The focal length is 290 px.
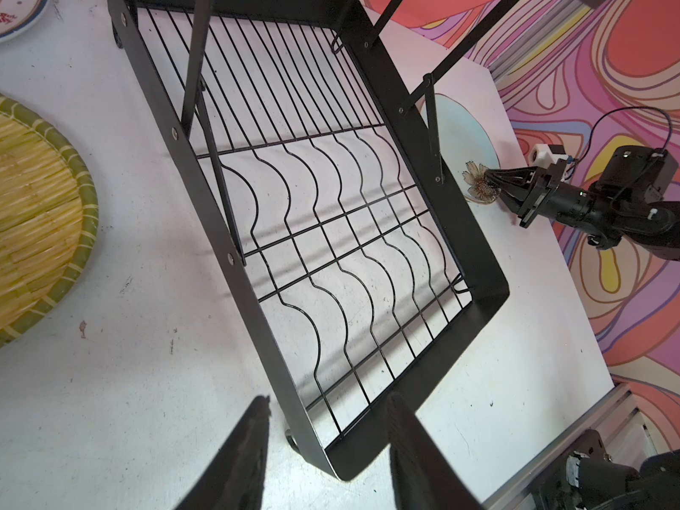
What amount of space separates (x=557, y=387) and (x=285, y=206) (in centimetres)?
49.2

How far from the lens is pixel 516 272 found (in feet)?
1.64

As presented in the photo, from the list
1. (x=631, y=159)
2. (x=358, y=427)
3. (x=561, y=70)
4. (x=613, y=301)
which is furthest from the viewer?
(x=561, y=70)

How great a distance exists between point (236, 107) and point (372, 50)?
0.20 m

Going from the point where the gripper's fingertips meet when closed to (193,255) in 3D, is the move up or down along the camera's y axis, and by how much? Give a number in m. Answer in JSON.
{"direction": "up", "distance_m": 0.049}

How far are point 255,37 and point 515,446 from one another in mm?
569

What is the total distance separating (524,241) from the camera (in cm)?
54.8

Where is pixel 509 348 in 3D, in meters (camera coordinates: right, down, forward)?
(0.246, 0.127, 0.428)

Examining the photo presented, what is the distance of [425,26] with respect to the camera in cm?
61.3

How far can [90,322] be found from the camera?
0.19m

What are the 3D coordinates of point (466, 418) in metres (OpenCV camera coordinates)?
(0.147, 0.179, 0.345)

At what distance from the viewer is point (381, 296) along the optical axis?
0.32 metres

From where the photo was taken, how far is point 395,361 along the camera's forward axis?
0.994ft

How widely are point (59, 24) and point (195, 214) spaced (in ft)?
0.62

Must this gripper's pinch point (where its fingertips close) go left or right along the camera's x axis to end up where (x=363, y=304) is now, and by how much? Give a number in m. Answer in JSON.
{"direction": "right", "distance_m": 0.028}

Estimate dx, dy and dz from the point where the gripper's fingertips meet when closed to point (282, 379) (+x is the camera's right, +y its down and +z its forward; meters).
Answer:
(-0.034, 0.028, 0.097)

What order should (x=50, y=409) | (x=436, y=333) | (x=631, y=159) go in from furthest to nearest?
(x=631, y=159)
(x=436, y=333)
(x=50, y=409)

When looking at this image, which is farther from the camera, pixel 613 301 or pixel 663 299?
pixel 613 301

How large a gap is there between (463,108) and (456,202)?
0.33 m

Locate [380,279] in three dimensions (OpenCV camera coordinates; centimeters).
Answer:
(4.4, 2.5, 32.3)

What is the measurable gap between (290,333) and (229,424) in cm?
7.9

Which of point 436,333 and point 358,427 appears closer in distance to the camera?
point 358,427

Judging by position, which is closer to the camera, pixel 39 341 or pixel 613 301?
pixel 39 341

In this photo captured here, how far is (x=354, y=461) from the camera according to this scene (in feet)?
0.65

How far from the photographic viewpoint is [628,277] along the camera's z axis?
0.59 metres

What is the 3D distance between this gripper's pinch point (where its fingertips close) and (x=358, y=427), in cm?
17.3

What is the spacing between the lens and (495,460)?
351 mm
